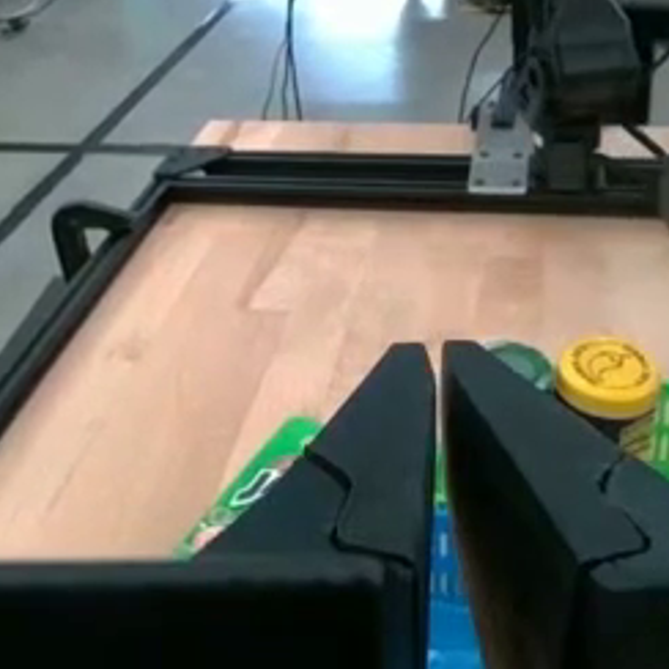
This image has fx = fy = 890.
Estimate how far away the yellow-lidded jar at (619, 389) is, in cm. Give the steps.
Physical size ≈ 5.1 cm
Edges: (568, 349), (653, 417)
Size in the image = √((653 − 568)² + (417 − 349)²) = 109 px
Distance = focal length × physical size / size in the image = 890 × 5.1 / 109 = 41.6 cm
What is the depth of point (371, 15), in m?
3.856
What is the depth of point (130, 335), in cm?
66.6
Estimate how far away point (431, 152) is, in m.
0.861
